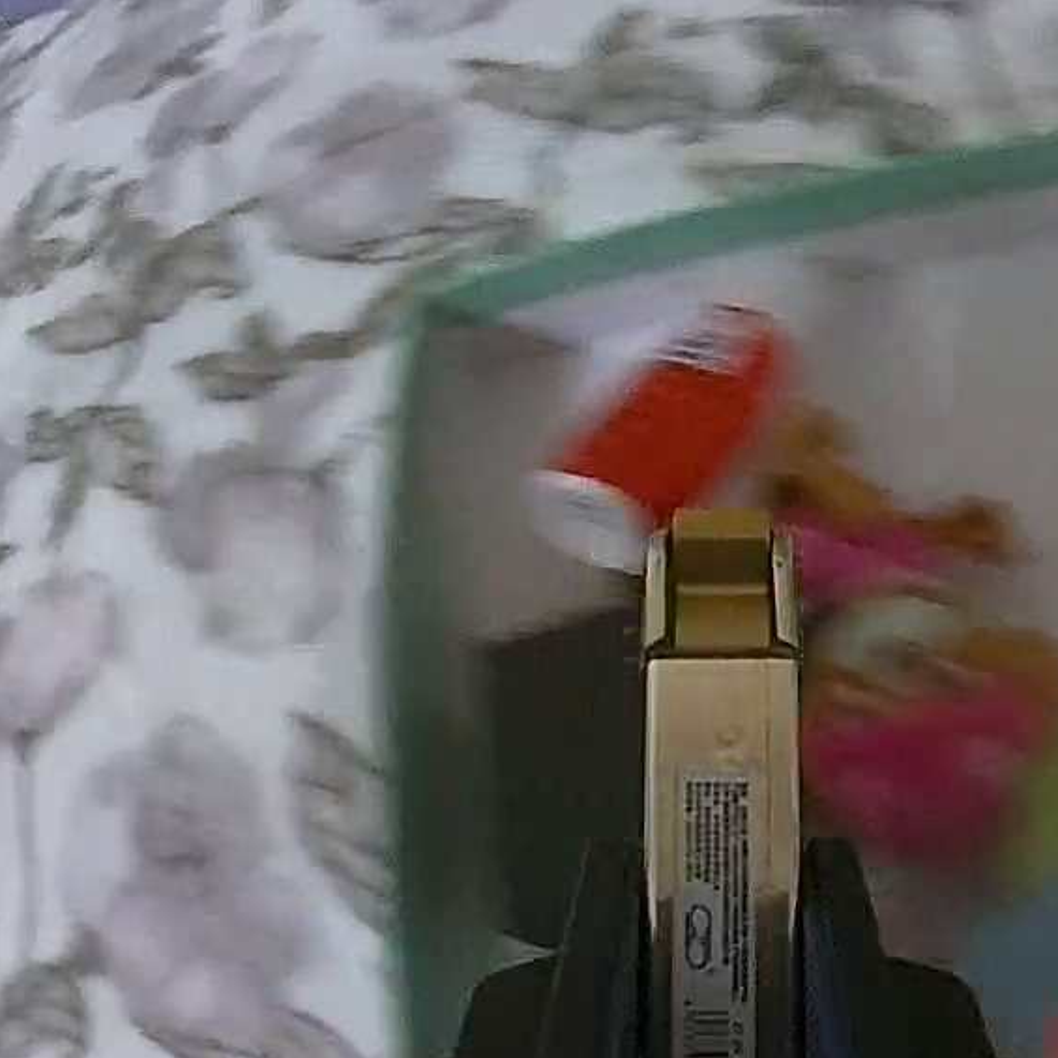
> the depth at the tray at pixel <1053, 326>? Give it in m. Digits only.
0.221
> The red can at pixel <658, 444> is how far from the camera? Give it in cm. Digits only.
19.2
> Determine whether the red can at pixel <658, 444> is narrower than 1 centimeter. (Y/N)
N
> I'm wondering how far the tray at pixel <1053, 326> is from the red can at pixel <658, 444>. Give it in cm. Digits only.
8.8
